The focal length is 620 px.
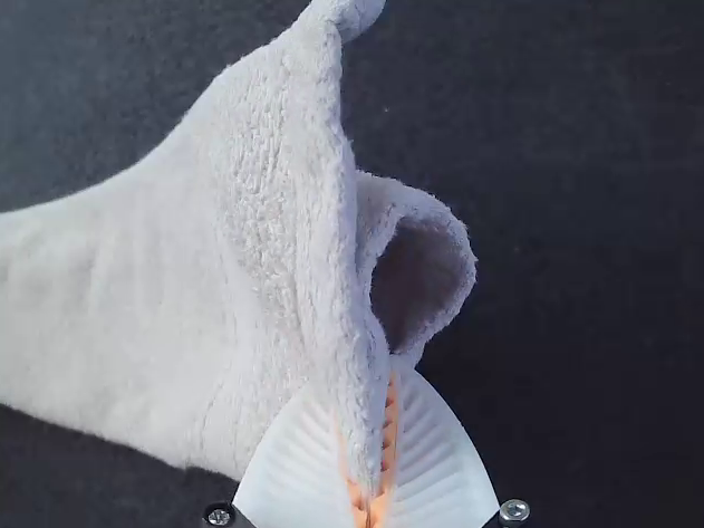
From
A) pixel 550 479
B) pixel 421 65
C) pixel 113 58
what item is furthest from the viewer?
pixel 113 58

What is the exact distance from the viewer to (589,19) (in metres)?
0.251

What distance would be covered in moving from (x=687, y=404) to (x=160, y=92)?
0.306 metres

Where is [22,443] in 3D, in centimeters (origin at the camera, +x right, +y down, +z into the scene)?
(-18.0, 9.7, 27.4)

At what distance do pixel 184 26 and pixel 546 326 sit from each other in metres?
0.268

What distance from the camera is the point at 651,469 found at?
187 mm

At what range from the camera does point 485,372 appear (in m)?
0.220

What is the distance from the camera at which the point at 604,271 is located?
21.7cm

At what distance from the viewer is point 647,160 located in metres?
0.223

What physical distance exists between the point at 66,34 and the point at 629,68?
37.5 cm

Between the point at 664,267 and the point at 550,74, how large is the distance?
0.100 metres

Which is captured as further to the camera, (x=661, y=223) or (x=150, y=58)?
(x=150, y=58)

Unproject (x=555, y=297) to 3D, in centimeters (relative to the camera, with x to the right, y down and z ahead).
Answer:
(7.6, 1.2, 22.0)

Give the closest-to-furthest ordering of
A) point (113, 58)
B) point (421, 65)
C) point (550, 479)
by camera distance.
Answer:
point (550, 479), point (421, 65), point (113, 58)

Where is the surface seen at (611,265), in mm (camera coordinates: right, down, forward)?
(99, 0, 216)

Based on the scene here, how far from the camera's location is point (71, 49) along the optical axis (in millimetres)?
369

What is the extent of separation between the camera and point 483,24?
268mm

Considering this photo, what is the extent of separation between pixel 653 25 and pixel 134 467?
321 mm

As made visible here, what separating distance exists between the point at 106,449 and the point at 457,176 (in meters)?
0.202

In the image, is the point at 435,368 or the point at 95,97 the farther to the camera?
the point at 95,97

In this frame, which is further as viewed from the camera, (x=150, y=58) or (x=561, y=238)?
(x=150, y=58)

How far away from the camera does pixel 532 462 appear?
0.666ft

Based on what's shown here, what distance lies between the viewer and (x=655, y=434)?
0.626ft
